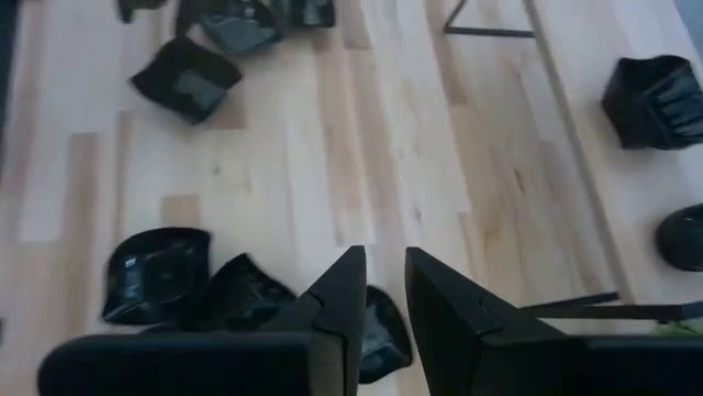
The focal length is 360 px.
Prompt: distance camera point (583, 187)
a) 0.299 m b) 0.531 m c) 0.169 m d) 0.095 m
Response: a

Prompt: Which lies at the greater depth: point (399, 88) or point (213, 133)?
a) point (399, 88) b) point (213, 133)
Response: a

Prompt: What's nearer the camera in this picture, point (662, 96) or point (516, 25)?
a) point (662, 96) b) point (516, 25)
Response: a

Prompt: What depth does the camera see point (190, 289) at?
a) 0.690 m b) 0.328 m c) 0.074 m d) 0.156 m
Response: b

Prompt: What's the depth of point (477, 26) in this frame?
a) 2.386 m b) 1.127 m c) 0.251 m d) 0.532 m
Response: d

